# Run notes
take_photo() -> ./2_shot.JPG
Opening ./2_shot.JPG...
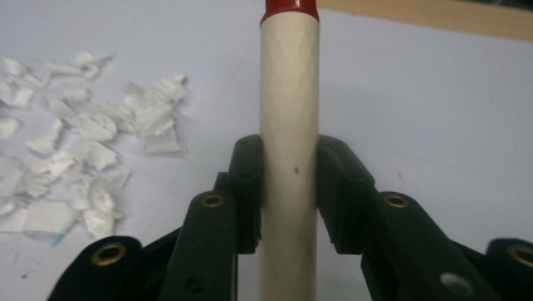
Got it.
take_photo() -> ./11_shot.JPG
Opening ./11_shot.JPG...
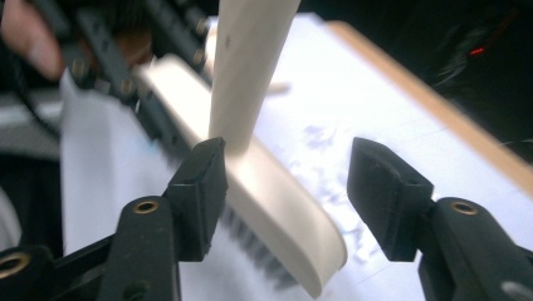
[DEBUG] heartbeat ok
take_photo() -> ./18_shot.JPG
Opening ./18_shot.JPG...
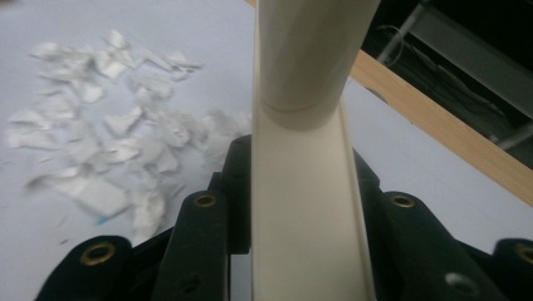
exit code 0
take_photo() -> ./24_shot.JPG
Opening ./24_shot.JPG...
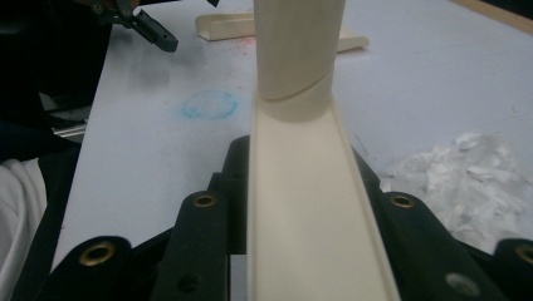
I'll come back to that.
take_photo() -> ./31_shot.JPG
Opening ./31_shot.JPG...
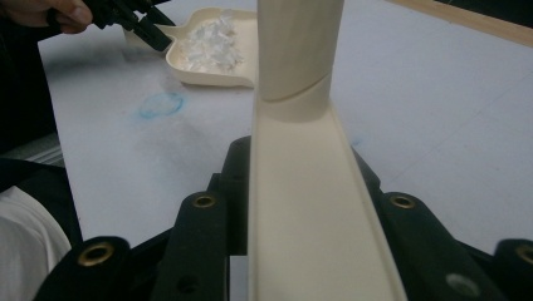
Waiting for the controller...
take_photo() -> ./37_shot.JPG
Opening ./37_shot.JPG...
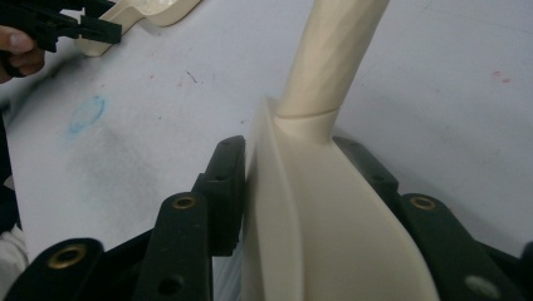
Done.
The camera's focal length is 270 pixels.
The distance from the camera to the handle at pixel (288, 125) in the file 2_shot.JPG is 9.5 centimeters.
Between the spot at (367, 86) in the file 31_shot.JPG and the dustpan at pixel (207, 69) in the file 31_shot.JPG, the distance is 17.8 centimeters.
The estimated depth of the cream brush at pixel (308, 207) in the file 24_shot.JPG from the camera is 7.4 centimeters.
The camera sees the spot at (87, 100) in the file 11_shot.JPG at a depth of 33.4 centimeters.
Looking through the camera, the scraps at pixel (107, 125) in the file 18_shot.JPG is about 19.9 centimeters away.
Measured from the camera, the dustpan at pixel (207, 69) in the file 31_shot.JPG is 31.1 centimeters away.
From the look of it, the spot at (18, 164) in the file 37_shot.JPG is 29.8 centimeters from the camera.
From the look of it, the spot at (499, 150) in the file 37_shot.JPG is 13.2 centimeters from the camera.
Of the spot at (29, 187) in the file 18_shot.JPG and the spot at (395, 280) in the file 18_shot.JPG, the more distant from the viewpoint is the spot at (29, 187) in the file 18_shot.JPG.
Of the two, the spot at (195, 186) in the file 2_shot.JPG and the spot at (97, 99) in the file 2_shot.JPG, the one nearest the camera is the spot at (195, 186) in the file 2_shot.JPG.
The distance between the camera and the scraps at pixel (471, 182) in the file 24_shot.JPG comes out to 17.8 centimeters.
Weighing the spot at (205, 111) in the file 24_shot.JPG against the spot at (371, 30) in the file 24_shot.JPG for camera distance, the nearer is the spot at (205, 111) in the file 24_shot.JPG.
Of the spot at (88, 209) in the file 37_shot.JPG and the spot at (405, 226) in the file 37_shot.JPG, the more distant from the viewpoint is the spot at (88, 209) in the file 37_shot.JPG.
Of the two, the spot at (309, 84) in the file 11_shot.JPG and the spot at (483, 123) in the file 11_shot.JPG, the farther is the spot at (483, 123) in the file 11_shot.JPG.
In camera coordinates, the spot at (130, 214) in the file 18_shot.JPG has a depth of 17.1 centimeters.
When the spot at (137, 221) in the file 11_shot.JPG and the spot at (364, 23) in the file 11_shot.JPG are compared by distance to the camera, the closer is the spot at (137, 221) in the file 11_shot.JPG.
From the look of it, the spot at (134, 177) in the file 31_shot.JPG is 23.7 centimeters from the camera.
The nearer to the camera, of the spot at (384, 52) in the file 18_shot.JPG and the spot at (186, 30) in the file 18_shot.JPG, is the spot at (186, 30) in the file 18_shot.JPG.
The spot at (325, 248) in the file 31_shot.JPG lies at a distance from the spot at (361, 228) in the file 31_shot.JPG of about 1.1 centimeters.
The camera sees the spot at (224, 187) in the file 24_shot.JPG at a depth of 8.3 centimeters.
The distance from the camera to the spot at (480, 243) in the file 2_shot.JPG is 14.8 centimeters.
